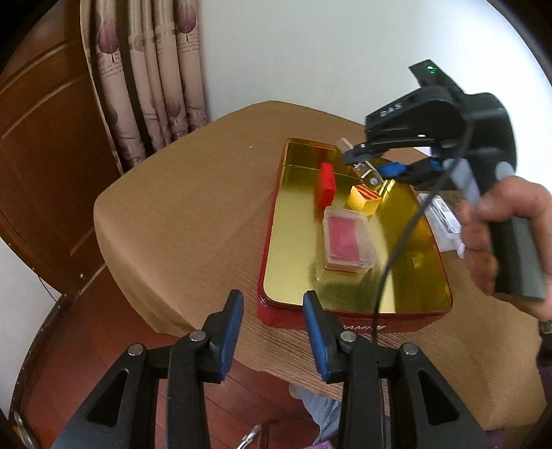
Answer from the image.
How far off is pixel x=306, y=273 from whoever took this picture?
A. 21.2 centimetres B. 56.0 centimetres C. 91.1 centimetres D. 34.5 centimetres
A
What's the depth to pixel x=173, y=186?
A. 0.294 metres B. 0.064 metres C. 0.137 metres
A
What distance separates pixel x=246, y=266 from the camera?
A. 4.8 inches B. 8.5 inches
B
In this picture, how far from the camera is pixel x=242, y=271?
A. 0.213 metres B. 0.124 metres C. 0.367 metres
A
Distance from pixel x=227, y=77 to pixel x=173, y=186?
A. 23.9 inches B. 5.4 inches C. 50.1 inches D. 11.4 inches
A
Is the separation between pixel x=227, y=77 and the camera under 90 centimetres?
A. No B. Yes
B
